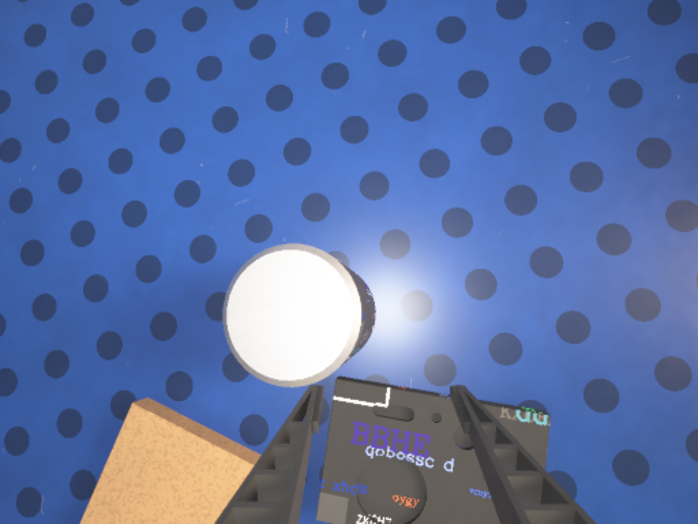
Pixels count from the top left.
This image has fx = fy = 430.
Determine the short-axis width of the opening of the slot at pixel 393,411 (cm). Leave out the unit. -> 1.0
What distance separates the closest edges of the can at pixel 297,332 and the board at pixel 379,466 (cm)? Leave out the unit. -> 1.0
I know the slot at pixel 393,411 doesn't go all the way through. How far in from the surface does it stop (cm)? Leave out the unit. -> 0.5
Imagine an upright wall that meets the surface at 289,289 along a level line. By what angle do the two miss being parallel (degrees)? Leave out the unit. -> 90
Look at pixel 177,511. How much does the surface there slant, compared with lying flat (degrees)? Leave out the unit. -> 0
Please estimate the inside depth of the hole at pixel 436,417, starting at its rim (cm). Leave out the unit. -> 0.3
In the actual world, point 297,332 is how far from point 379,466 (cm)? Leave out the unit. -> 14.3
